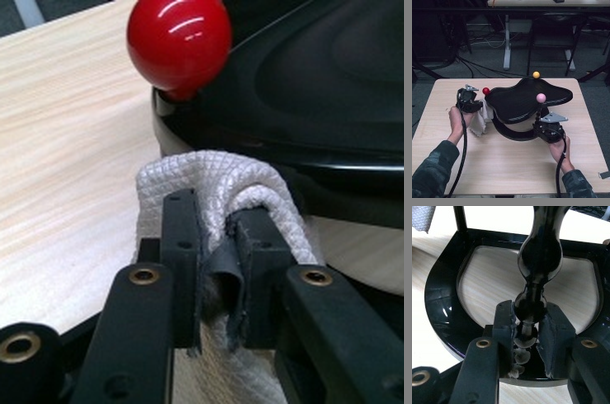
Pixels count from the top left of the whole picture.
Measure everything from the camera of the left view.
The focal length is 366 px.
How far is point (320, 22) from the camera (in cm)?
15.6
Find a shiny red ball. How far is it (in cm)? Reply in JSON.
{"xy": [179, 37], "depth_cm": 10.2}
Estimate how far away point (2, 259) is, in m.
0.222
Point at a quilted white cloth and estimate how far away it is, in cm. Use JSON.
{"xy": [216, 179], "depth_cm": 9.8}
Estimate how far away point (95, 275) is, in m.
0.217
